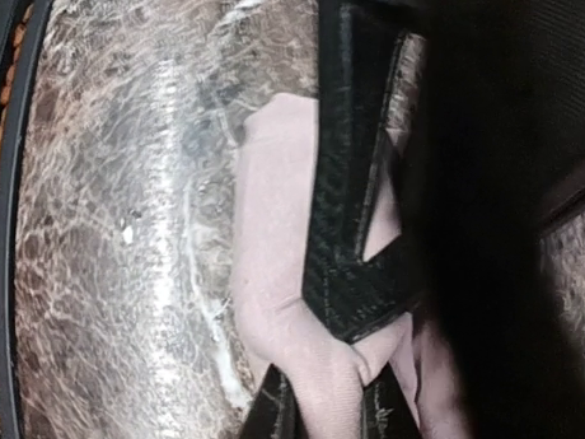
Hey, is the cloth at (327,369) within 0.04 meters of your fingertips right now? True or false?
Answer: True.
